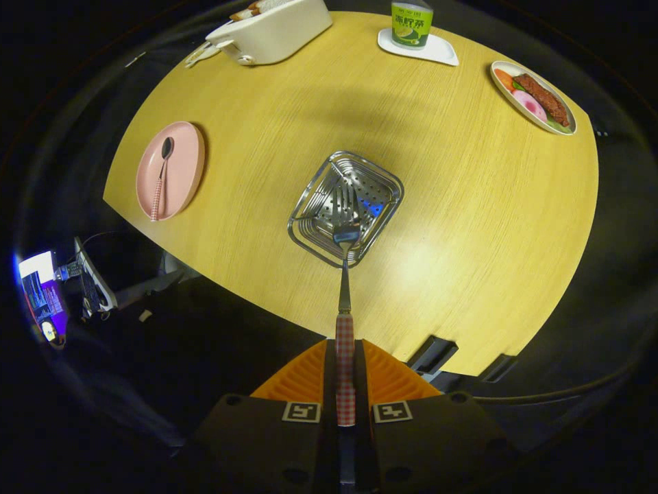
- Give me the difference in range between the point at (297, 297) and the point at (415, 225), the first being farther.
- 0.050 meters
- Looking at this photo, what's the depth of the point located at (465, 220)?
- 0.255 meters
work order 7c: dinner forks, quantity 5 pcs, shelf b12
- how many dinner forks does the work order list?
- it lists 5 pcs of dinner forks.
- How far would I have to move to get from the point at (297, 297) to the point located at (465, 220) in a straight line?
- 0.266 meters
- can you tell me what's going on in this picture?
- a gripper with orange fingers is holding a fork over a metal basket on a light wood table, with some dishes and a green container set around it.
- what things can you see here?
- there's a fork, a metal basket, a pink plate with a spoon, a green container, a plate of food, a cream-colored container and a table.
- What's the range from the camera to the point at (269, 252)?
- 0.320 meters
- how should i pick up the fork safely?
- hold it by the patterned handle and keep the prongs pointed away from you.
